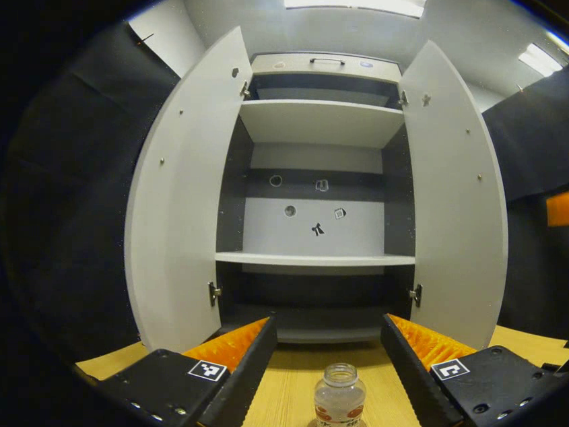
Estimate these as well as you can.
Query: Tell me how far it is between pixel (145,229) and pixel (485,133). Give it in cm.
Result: 48.9 cm.
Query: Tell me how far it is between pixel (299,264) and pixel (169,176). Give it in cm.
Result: 30.3 cm.
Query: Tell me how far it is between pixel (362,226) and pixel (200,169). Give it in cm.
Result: 54.5 cm.
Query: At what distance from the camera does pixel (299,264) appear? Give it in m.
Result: 0.424 m.
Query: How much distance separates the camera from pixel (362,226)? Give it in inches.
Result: 27.1 in.
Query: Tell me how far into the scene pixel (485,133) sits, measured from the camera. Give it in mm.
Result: 191 mm.
